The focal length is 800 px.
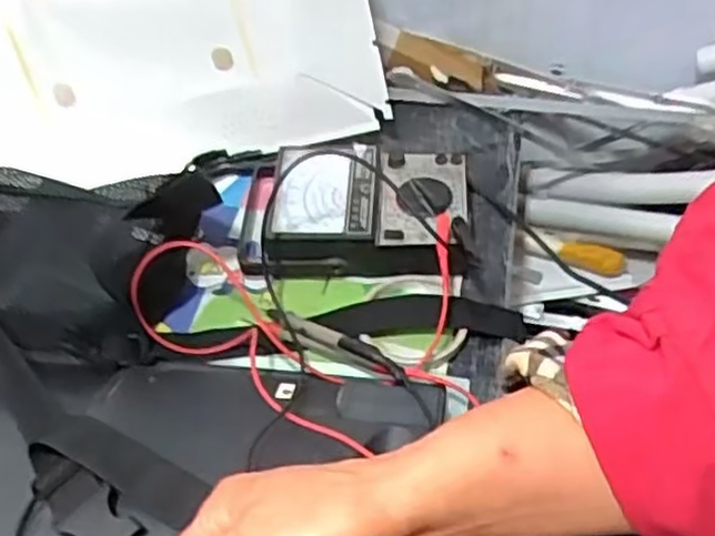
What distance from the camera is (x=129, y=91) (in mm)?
710

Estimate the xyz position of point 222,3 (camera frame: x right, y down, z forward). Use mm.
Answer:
(-109, -213, 661)

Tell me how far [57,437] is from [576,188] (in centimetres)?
59.5

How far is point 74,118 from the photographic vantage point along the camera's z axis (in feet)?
2.368

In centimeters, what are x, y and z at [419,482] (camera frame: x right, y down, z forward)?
(2.5, 8.7, 31.8)

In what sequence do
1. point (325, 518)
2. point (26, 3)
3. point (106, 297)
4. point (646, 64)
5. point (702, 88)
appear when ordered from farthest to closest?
point (646, 64) > point (702, 88) > point (26, 3) > point (106, 297) > point (325, 518)

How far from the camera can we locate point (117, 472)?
18.39 inches

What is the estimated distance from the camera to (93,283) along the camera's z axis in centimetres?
58.7

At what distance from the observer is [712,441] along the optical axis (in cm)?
31.2

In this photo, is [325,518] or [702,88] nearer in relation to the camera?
[325,518]

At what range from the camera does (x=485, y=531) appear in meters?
0.332

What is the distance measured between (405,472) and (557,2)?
66.7 cm

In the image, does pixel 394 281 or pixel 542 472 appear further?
pixel 394 281

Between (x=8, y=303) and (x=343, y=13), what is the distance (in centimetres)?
34.8

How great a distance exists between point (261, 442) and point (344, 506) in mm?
191

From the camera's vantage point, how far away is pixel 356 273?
64.3cm

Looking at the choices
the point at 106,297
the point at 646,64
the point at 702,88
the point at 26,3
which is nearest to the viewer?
the point at 106,297

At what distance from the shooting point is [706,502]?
320 millimetres

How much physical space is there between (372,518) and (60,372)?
0.358m

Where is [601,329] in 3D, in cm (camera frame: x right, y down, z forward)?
(11.0, 2.8, 35.6)

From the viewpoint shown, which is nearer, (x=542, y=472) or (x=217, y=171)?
(x=542, y=472)

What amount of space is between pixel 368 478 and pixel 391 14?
2.009 feet

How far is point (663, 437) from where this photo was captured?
0.316m
